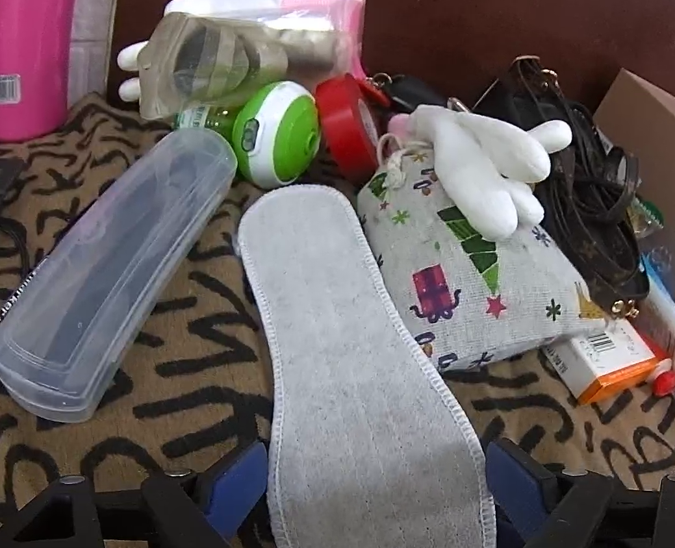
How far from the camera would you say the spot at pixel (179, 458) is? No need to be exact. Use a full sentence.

The spot at pixel (179, 458) has a depth from the camera of 0.15 m.

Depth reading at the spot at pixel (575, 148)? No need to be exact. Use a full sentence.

From the lens, the spot at pixel (575, 148) is about 0.27 m away.

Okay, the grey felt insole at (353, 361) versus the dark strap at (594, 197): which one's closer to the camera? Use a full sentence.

Comparing how far the grey felt insole at (353, 361) and the dark strap at (594, 197) are from the camera, the nearer is the grey felt insole.

